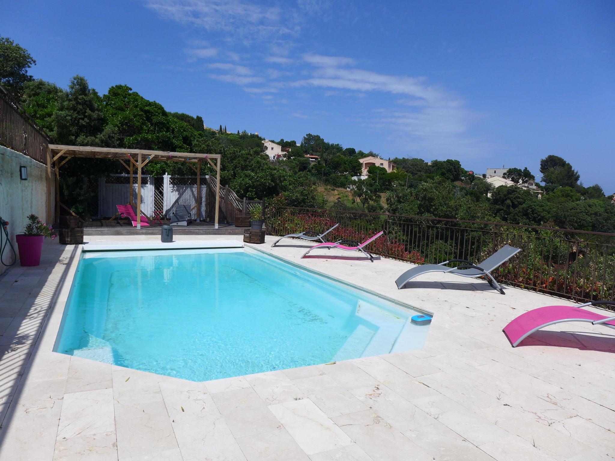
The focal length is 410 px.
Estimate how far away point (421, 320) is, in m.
5.10
